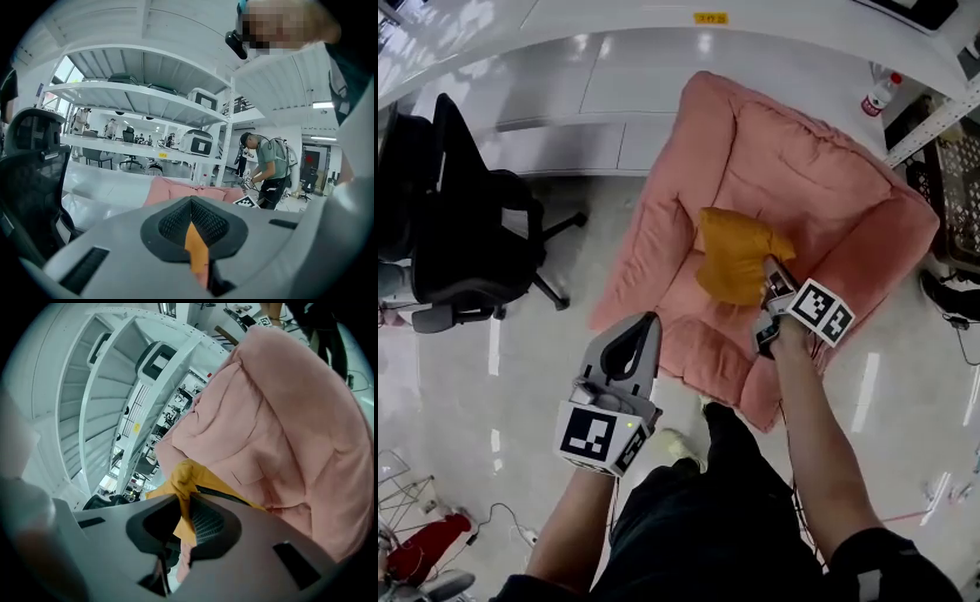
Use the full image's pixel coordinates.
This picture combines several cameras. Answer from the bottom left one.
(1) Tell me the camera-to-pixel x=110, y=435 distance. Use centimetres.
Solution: 88.8
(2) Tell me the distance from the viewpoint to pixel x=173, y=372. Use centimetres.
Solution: 32.7
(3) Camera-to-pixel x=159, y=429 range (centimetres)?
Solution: 245.4
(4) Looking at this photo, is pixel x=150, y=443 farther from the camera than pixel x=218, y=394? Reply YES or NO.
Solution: YES
